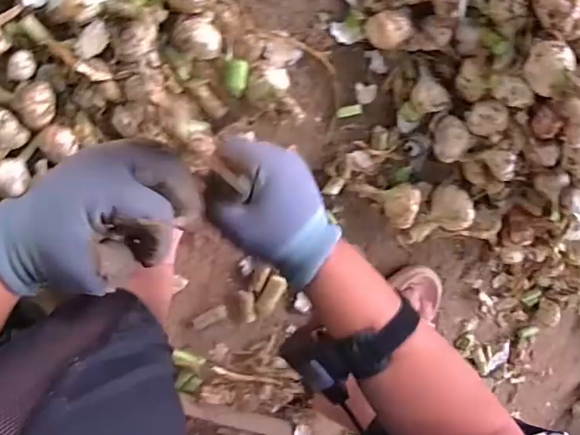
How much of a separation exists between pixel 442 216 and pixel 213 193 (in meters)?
0.345

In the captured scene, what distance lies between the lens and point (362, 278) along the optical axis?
361mm

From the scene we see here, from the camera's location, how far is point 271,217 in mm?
335

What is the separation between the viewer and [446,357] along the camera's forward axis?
1.102 feet

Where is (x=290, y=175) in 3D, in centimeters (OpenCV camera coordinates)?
(0.0, -3.0, 34.2)

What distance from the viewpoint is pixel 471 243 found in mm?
665

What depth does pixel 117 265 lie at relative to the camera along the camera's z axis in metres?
0.261

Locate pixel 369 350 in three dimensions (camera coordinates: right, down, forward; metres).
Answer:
(0.061, 0.098, 0.346)

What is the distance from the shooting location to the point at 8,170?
1.422ft

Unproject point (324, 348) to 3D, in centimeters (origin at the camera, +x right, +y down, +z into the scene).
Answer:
(2.8, 10.3, 36.8)

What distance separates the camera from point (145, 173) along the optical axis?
267 mm

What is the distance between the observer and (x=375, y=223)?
601 millimetres

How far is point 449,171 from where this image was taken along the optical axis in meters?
0.609
